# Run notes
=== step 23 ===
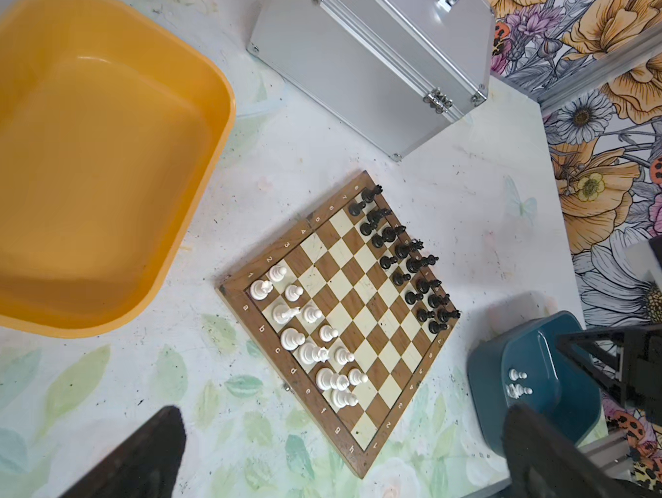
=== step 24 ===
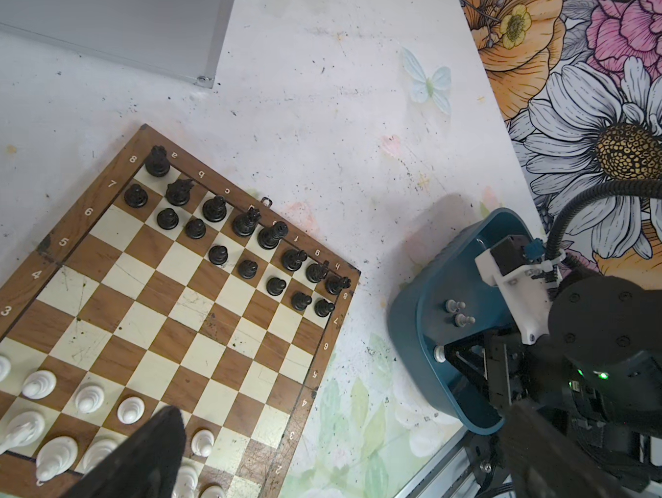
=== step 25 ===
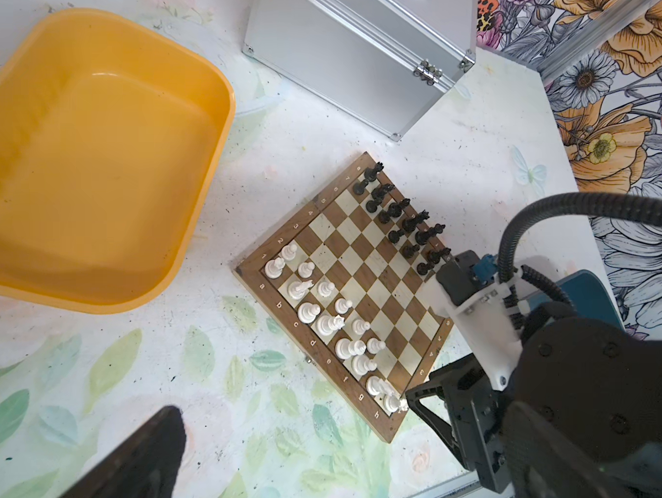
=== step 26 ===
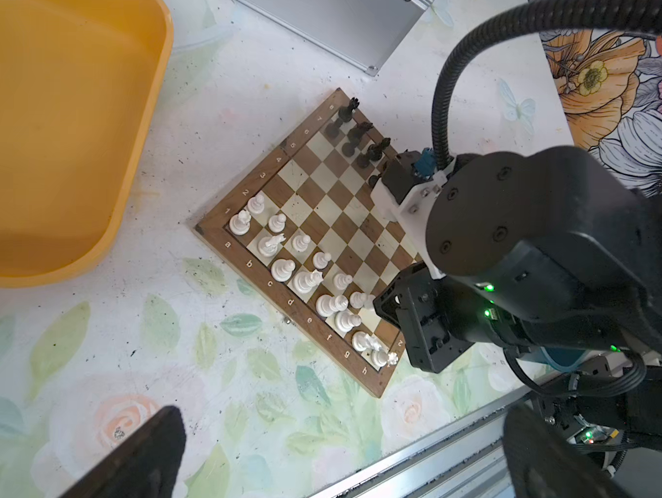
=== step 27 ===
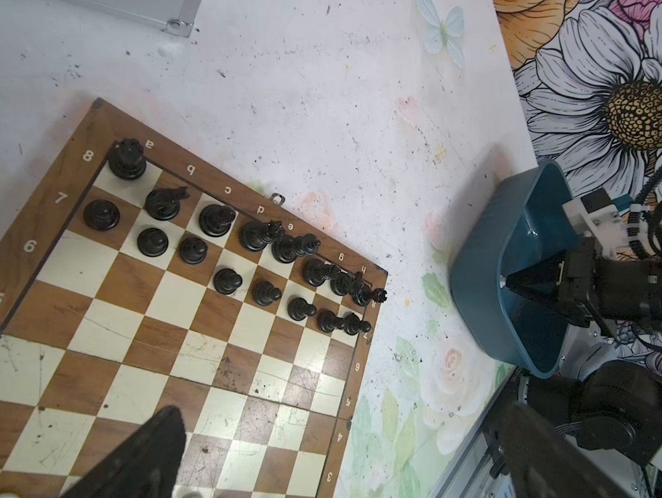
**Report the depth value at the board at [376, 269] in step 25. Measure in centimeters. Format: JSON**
{"answer_cm": 41.0}

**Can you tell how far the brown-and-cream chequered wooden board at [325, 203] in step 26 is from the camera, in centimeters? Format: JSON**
{"answer_cm": 35.9}

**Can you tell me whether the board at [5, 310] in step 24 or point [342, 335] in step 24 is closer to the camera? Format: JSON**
{"answer": "board at [5, 310] in step 24"}

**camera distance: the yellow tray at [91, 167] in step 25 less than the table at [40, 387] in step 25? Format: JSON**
{"answer": false}

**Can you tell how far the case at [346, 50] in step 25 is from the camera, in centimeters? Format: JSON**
{"answer_cm": 39.3}

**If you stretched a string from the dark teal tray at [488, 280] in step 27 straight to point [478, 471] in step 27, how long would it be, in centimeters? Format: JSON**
{"answer_cm": 22.0}

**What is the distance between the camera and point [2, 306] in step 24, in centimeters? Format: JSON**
{"answer_cm": 22.5}

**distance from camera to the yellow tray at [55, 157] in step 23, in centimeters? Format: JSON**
{"answer_cm": 28.9}

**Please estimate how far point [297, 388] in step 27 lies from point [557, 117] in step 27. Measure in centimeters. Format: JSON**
{"answer_cm": 60.7}

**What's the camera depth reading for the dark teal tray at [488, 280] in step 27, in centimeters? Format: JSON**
{"answer_cm": 32.4}

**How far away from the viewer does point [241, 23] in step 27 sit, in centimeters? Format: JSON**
{"answer_cm": 25.6}

